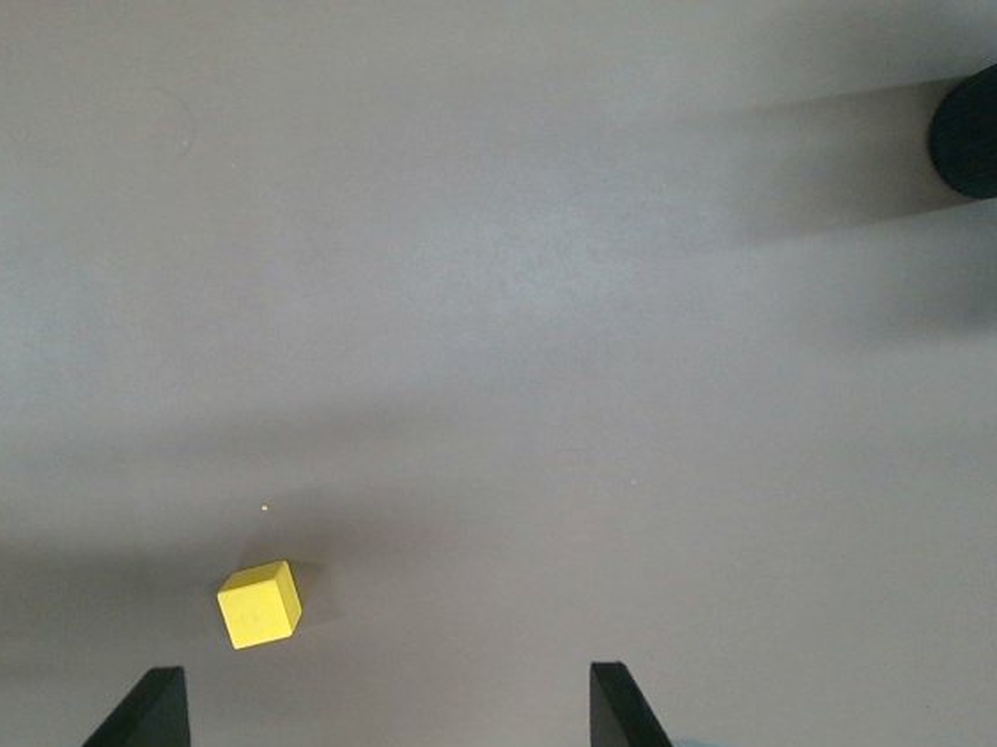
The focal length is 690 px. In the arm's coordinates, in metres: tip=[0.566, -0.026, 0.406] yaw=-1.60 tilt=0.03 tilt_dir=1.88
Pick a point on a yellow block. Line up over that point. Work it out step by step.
Yellow block: pixel (259, 600)
Where the gripper would land: (432, 437)
Offset right in the picture ≈ -0.135 m
Offset up in the picture ≈ -0.119 m
Picture right, in the arm's axes = (cos(yaw), sin(yaw)) = (cos(-1.60), sin(-1.60)) = (-0.029, -1.000)
Picture up, in the arm's axes = (-sin(yaw), cos(yaw)) = (1.000, -0.029)
Move = offset right × picture right + offset up × picture up = -0.135 × (-0.029, -1.000) + (-0.119) × (1.000, -0.029) = (-0.115, 0.138) m
New position = tip + move = (0.566, -0.026) + (-0.115, 0.138) = (0.451, 0.112) m
Length of the move = √((-0.115)² + 0.138²) = 0.180 m
Lined up before the move (within 0.02 m)? 0.180 ≥ 0.02, so no
